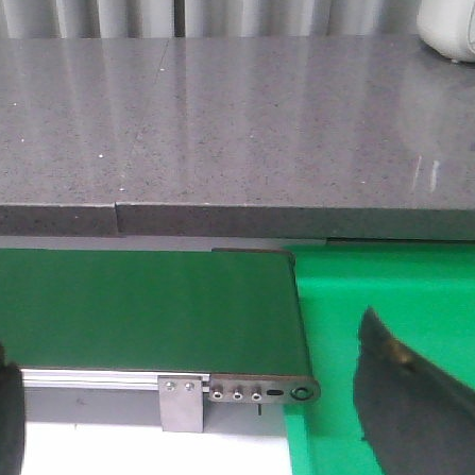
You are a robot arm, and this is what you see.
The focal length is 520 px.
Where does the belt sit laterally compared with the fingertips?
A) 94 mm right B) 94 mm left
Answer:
B
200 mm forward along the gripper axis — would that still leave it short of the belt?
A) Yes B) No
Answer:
A
